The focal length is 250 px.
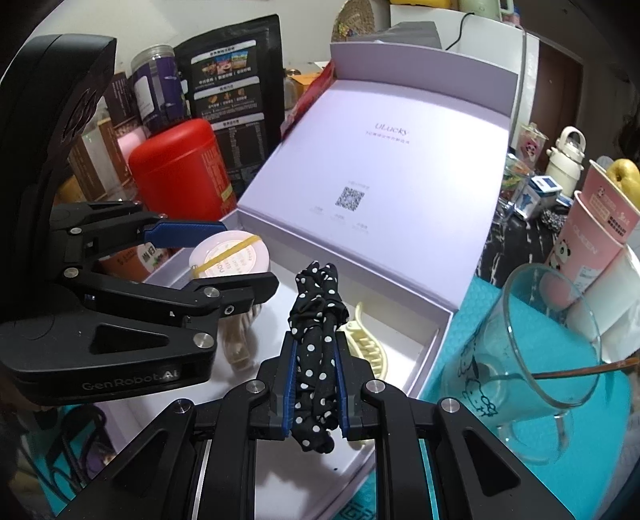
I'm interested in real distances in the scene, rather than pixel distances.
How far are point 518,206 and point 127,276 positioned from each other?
0.575m

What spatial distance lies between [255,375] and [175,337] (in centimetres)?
12.7

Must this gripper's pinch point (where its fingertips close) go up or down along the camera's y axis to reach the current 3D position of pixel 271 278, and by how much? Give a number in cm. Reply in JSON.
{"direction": "up", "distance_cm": 3.4}

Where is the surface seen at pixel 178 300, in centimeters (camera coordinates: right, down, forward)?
(-5.2, 1.0, 8.3)

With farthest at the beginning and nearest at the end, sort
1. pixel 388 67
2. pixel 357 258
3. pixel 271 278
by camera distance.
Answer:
1. pixel 388 67
2. pixel 357 258
3. pixel 271 278

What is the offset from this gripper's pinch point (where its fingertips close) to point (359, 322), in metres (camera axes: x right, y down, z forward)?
(0.033, 0.001, 0.052)

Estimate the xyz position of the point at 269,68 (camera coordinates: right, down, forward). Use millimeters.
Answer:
(-52, -237, 209)

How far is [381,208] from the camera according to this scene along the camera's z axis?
181 mm

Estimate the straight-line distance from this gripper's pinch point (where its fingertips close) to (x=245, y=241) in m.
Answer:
0.075

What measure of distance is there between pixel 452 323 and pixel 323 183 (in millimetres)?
173

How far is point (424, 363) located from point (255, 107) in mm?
311

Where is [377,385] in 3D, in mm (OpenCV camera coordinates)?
(21, 37, 74)

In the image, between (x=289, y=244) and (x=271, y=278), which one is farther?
(x=289, y=244)

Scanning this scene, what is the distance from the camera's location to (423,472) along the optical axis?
0.129 feet

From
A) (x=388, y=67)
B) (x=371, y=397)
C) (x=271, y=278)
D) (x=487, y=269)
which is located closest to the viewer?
(x=371, y=397)

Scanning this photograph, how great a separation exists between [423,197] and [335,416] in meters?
0.163

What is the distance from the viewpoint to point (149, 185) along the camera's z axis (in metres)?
0.191

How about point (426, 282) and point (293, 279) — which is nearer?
point (426, 282)

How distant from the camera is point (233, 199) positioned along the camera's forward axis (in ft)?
0.861

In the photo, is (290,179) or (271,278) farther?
(290,179)

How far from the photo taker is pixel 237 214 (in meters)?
0.241

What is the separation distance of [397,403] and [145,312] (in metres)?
0.094

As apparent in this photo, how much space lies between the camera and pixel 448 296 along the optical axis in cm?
14.8

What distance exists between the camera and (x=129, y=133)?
201 mm

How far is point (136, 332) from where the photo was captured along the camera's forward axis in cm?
6.2

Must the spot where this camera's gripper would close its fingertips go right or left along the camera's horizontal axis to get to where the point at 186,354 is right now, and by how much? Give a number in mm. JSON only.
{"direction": "left", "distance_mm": 41}

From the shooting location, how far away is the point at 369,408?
0.224 ft
